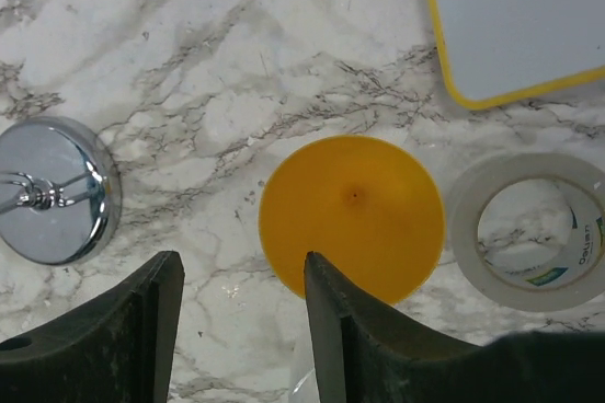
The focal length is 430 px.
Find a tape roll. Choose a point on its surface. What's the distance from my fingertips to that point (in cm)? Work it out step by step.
Where the fingertips would meet: pixel (240, 262), depth ≈ 14.9 cm
Tape roll: pixel (569, 279), depth ≈ 28.7 cm
Forward = object depth − fingertip depth = 28.7 − 14.9 = 13.8 cm
Right of the fingertips ≈ 21.7 cm
Down from the fingertips ≈ 3.1 cm
Straight-line distance = √(forward² + right² + down²) = √(13.8² + 21.7² + 3.1²) = 25.9 cm
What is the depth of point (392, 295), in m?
0.190
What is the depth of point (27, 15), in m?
0.404
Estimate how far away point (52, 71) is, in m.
0.406
